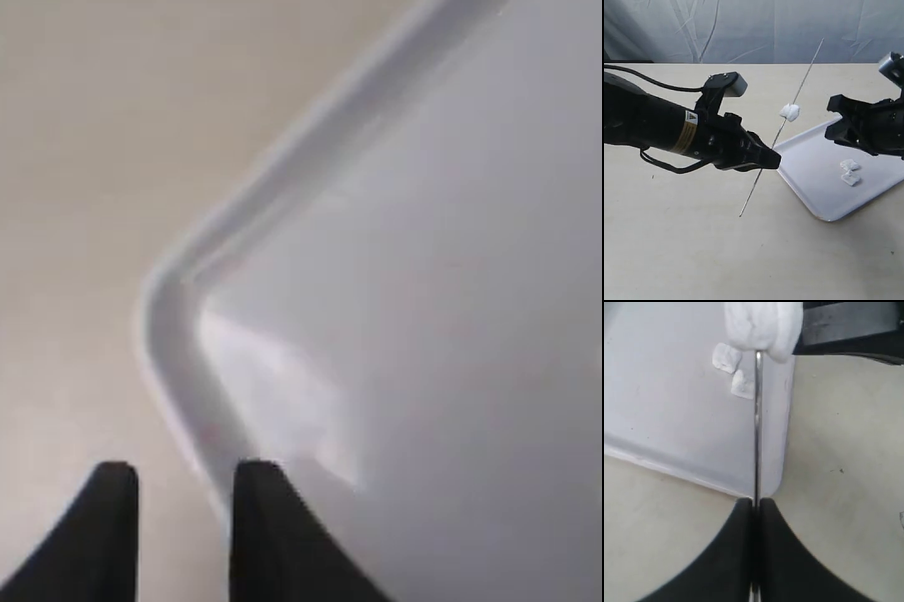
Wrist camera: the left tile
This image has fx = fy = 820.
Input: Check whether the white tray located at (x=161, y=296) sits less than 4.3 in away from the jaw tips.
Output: No.
